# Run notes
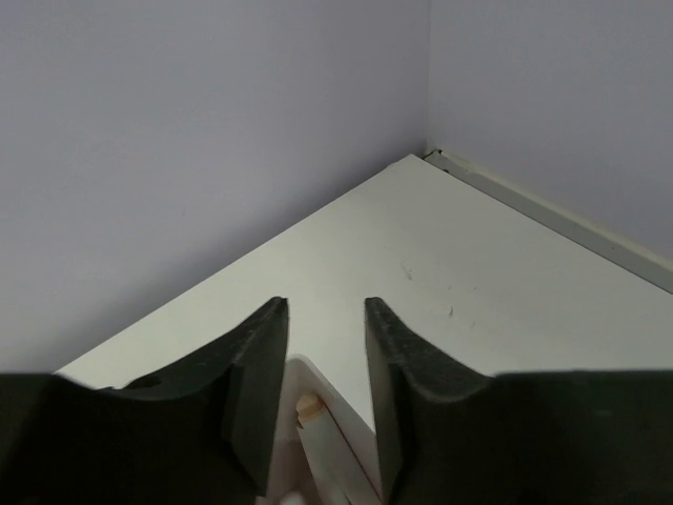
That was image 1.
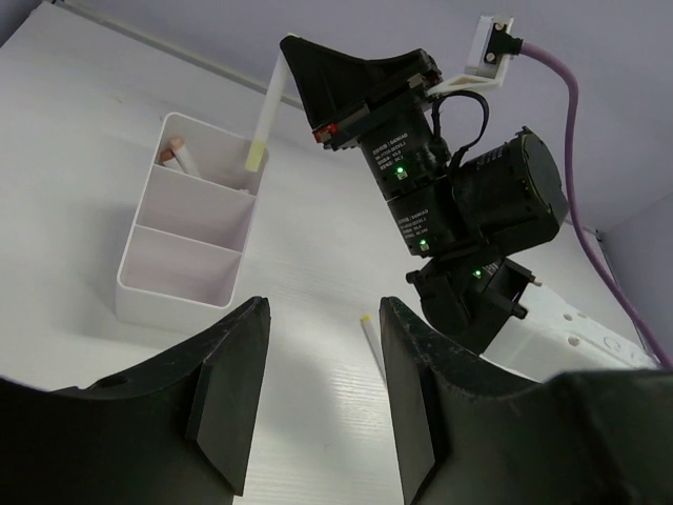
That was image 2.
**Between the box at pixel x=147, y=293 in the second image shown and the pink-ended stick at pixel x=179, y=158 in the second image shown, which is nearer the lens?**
The box, by the look of it.

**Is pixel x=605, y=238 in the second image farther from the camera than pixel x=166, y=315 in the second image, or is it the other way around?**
The farther one is pixel x=605, y=238 in the second image.

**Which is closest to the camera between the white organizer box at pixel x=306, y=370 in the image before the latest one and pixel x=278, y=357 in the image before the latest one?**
Pretty sure it's pixel x=278, y=357 in the image before the latest one.

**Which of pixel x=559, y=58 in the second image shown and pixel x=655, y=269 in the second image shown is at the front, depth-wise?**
Closer: pixel x=559, y=58 in the second image shown

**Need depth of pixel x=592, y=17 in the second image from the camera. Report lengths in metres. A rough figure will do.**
That's 0.60 meters.

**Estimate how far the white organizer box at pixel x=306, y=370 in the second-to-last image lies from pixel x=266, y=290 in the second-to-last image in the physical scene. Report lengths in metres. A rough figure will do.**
My estimate is 0.20 meters.

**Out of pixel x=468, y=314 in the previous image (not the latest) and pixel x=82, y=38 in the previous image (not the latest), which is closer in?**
I'd say pixel x=82, y=38 in the previous image (not the latest).

